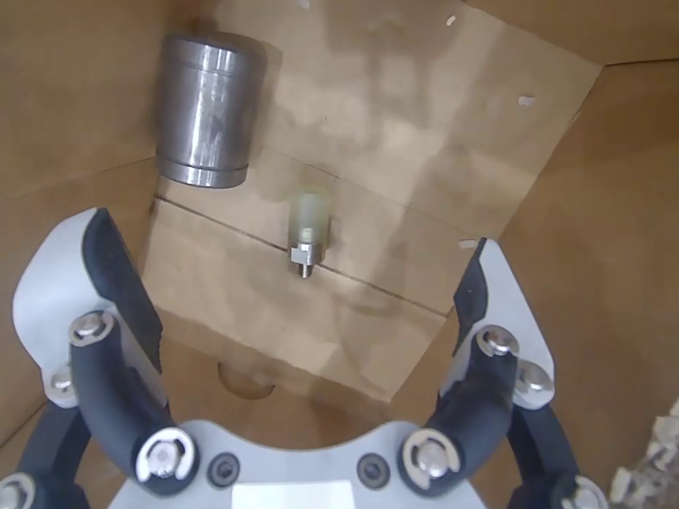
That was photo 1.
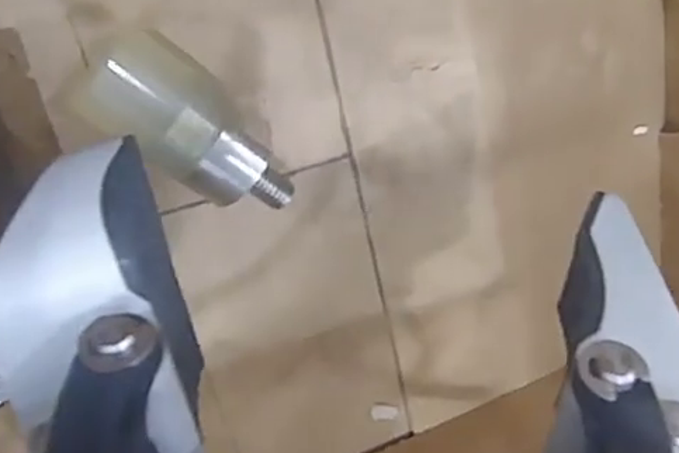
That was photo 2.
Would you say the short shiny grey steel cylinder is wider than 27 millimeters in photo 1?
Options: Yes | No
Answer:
Yes
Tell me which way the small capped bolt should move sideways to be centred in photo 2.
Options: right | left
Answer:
right
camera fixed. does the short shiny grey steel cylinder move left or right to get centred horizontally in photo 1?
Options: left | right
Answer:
right
